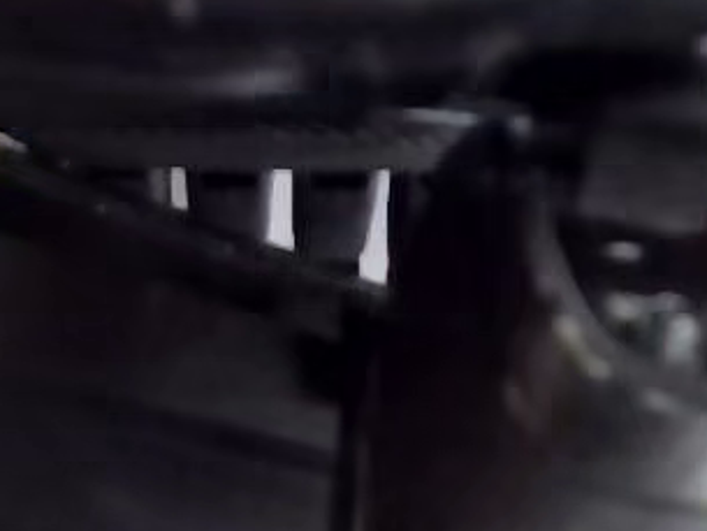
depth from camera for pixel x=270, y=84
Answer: 57 millimeters
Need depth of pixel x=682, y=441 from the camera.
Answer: 59 millimeters
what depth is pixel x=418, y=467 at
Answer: 77 millimeters
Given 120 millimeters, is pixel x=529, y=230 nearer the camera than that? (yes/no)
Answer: yes
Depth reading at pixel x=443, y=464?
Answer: 73 millimeters
